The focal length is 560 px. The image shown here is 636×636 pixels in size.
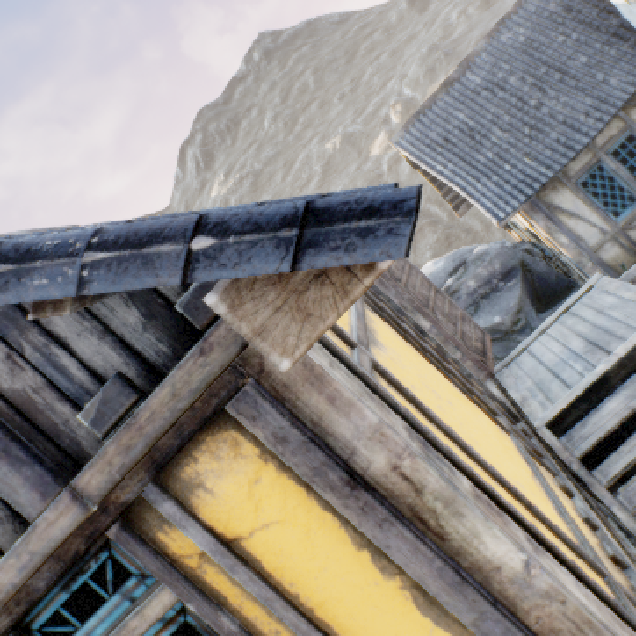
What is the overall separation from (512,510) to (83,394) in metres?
1.91

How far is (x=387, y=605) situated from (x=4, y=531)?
156cm

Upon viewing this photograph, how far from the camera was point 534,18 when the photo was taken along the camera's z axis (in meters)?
13.5

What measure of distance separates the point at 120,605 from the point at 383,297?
3.94 m

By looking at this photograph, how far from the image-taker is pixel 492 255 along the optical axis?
15.1m

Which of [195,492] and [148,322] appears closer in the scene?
[148,322]

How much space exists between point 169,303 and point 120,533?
111 centimetres

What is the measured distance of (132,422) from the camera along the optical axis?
196 centimetres

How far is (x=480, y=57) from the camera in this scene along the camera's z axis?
1401 centimetres

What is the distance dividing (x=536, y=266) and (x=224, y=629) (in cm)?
1421

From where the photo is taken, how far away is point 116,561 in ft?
8.00

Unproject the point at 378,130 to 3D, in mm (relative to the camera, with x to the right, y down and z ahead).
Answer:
(7067, -22432, 66651)

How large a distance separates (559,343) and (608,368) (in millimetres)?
1184

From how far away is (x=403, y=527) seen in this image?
2.29 m

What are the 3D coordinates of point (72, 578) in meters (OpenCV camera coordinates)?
(-1.09, 1.14, 2.47)

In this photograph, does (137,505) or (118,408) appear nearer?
(118,408)

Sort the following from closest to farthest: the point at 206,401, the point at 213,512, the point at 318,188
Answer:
1. the point at 206,401
2. the point at 213,512
3. the point at 318,188

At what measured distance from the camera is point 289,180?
3087 inches

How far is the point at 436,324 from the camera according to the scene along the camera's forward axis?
23.8ft

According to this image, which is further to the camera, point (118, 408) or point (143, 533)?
point (143, 533)

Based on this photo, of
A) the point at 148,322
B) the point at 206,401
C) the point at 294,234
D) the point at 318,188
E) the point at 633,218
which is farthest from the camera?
the point at 318,188

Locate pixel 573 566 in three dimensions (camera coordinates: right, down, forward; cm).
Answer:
(114, 111, 267)

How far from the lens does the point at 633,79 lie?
39.0ft
